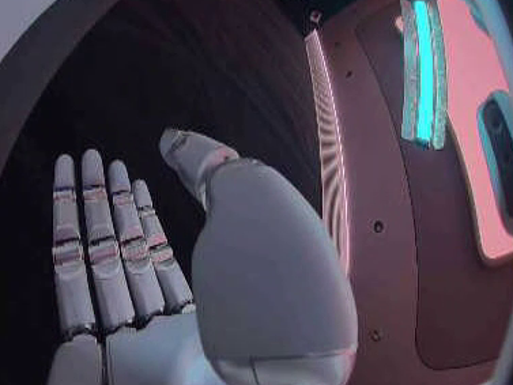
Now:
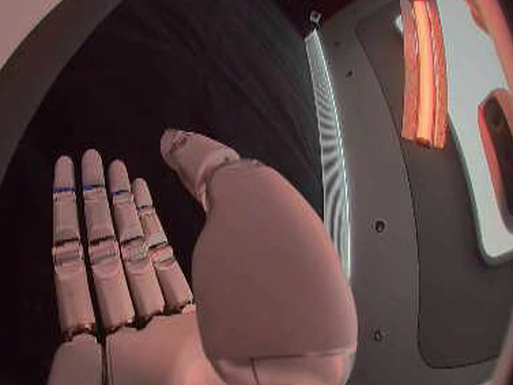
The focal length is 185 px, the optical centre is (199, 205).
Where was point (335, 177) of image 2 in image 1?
[333, 174]
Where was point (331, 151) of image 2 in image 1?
[329, 151]
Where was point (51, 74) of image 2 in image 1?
[49, 71]
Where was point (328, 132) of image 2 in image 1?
[327, 133]
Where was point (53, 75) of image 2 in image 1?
[51, 73]
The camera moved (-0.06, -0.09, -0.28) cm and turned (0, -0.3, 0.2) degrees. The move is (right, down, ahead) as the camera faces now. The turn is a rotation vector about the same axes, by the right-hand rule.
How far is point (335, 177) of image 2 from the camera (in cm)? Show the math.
Same point in image 1: (333, 174)
Lens distortion: too large to triangulate
Estimated depth ≈ 121.9 cm
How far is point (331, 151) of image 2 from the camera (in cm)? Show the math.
Same point in image 1: (329, 151)
Lens distortion: too large to triangulate
Estimated depth ≈ 128.5 cm
